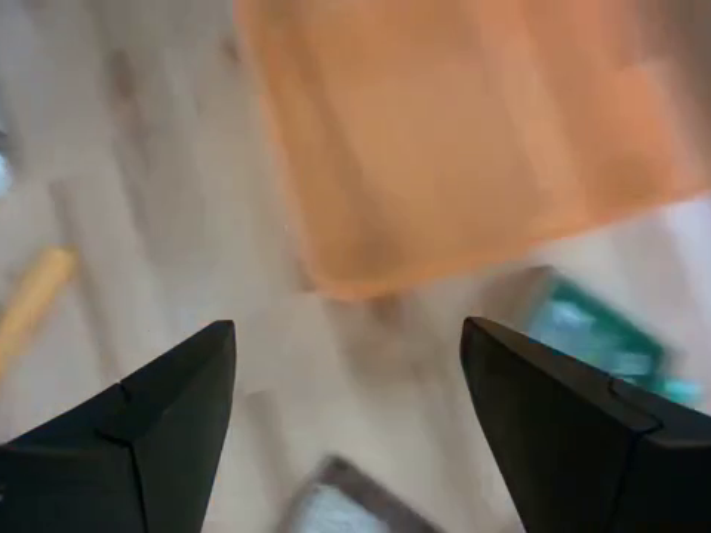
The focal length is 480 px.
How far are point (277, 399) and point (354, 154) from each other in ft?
0.491

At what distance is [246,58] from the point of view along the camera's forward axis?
28.7cm

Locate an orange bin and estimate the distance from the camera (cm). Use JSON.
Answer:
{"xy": [464, 133], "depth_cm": 29.9}

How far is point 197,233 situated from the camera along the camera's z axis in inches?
10.85

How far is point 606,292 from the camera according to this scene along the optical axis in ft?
0.994

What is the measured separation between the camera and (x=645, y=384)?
269 mm

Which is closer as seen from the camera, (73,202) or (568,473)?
(568,473)

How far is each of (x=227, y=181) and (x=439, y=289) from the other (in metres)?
0.140

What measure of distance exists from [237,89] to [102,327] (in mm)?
161

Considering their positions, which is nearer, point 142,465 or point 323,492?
point 142,465

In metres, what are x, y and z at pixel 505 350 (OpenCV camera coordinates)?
(0.027, 0.015, 0.090)

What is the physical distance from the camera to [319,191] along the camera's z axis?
0.937 feet

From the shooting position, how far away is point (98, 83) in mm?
275

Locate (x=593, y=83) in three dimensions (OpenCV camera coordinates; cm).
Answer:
(14.7, -11.4, 31.1)

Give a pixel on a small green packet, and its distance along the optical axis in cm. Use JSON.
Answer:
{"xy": [590, 344], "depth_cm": 26.7}

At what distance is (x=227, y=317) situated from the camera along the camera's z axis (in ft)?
0.899

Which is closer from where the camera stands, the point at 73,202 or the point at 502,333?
the point at 502,333

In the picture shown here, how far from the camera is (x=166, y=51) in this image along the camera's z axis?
28.1cm

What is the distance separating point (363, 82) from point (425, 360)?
6.71 inches
